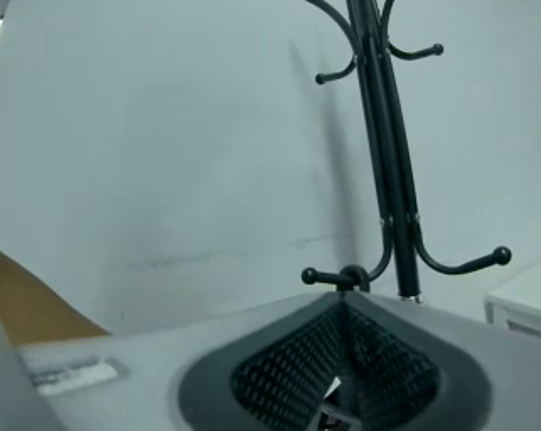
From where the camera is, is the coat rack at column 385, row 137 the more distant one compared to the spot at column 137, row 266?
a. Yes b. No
b. No
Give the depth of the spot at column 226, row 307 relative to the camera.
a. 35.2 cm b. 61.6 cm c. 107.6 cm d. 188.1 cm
b. 61.6 cm
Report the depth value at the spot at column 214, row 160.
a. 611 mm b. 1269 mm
a. 611 mm
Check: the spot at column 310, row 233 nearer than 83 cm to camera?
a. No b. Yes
b. Yes
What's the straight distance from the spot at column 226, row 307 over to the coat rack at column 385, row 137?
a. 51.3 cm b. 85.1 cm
a. 51.3 cm
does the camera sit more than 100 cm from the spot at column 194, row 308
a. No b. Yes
a. No
